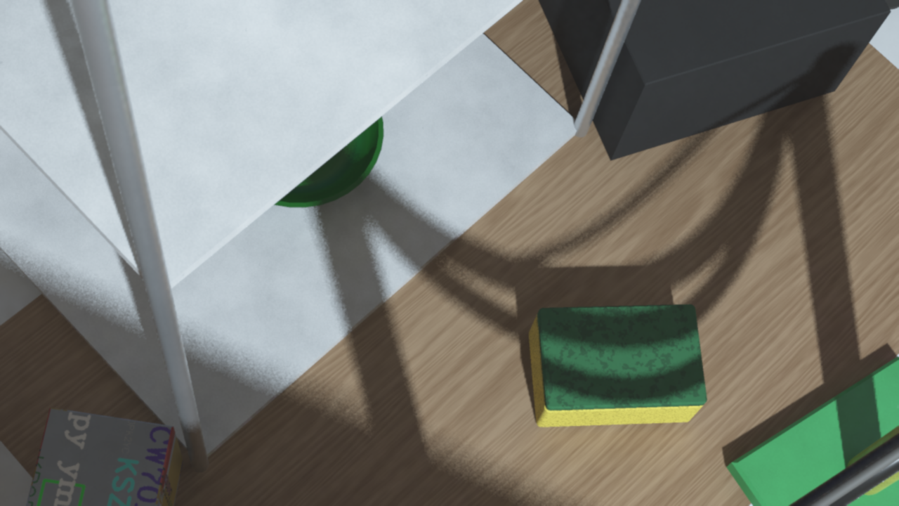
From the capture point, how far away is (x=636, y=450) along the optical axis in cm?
83.9

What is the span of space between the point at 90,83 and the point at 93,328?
26.4 centimetres

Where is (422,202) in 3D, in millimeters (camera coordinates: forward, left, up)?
(877, 16, 30)

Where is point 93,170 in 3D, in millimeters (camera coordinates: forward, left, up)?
(581, 139, 32)

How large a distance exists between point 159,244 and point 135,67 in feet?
0.37

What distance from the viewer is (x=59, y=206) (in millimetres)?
854

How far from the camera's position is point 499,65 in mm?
916

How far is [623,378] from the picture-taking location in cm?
81.2

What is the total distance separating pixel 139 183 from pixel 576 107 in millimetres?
490

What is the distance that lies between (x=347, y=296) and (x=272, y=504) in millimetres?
125

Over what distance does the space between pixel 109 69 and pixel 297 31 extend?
22.1cm

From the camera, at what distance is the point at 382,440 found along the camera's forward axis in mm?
827

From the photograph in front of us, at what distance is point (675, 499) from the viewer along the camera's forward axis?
83.1 cm

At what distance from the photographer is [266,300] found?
0.84 m

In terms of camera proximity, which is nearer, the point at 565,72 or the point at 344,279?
the point at 344,279

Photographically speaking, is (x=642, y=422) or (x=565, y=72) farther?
(x=565, y=72)

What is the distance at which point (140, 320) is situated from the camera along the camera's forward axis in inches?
32.79

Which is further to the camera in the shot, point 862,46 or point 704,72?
point 862,46

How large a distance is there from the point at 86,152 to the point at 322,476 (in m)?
0.29

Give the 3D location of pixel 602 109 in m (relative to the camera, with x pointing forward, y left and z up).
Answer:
(0.892, -0.091, 0.086)

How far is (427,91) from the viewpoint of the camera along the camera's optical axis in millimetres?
905
